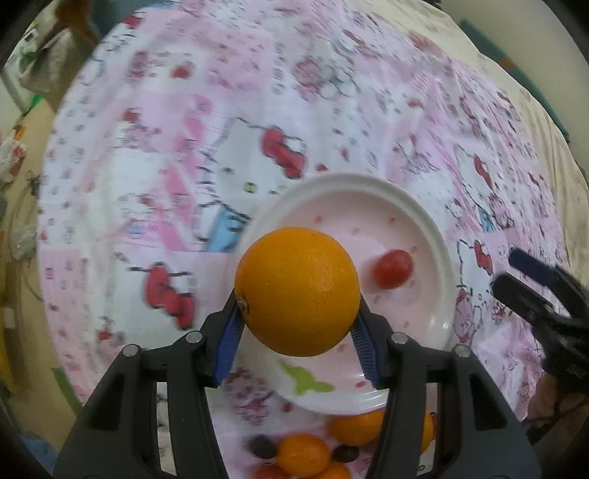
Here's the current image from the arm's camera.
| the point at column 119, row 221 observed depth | 12.9 cm |
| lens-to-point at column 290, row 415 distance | 13.9 cm |
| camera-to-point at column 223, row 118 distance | 19.6 cm |
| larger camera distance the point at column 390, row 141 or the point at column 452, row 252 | the point at column 390, row 141 |
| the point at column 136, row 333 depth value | 11.5 cm |
